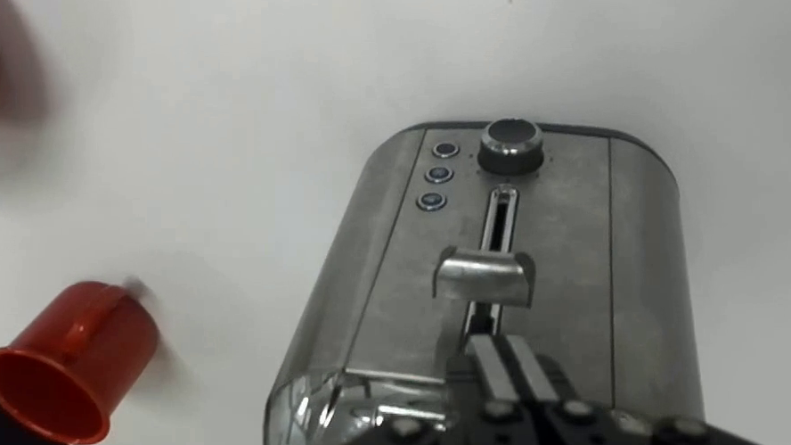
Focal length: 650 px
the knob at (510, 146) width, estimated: 26 mm
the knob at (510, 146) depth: 279 mm
